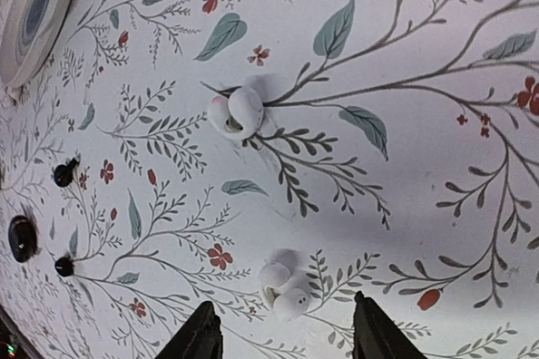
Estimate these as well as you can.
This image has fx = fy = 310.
What's the remaining forward stroke to the tiny glossy white plastic earbud located at (x=236, y=116)?
Still 2.6 inches.

how much to nudge the hand left or right for the round plate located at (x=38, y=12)
I'd say 11.0 inches to the left.

Left or right of the claw is the tiny glossy white plastic earbud located at (x=236, y=116)?
That's left.

Looking through the wrist camera, do I go up or down to face the tiny glossy white plastic earbud located at (x=236, y=116) head-on?
Up, in its own frame.

How far is the round plate from the tool's pointing line, up or down, in the wrist camera image?
5.1 inches up in the wrist view.

Could you estimate how far the round plate is from the camera?
9.9 inches from the camera.

